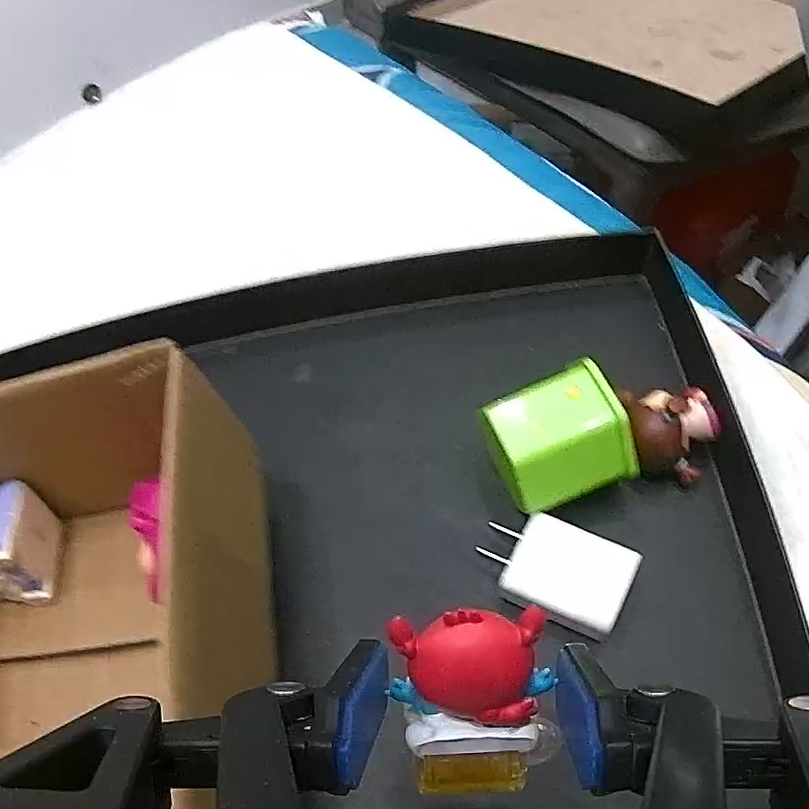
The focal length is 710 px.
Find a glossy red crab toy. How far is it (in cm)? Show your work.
Position in the image: (468, 668)
Edges: (468, 610), (473, 721)
Apparent size = √((473 - 468)² + (721 - 610)²) = 111 px
True size ≈ 2.1 cm
Distance = focal length · true size / apparent size = 710 · 2.1 / 111 = 13.4 cm
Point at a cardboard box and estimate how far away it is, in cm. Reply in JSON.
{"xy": [211, 525], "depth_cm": 22.0}
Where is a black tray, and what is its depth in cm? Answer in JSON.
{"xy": [730, 468], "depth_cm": 29.1}
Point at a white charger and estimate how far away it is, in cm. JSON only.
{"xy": [573, 575], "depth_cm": 26.7}
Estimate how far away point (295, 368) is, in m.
0.340
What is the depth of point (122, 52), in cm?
116.3
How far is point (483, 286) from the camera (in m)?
0.349
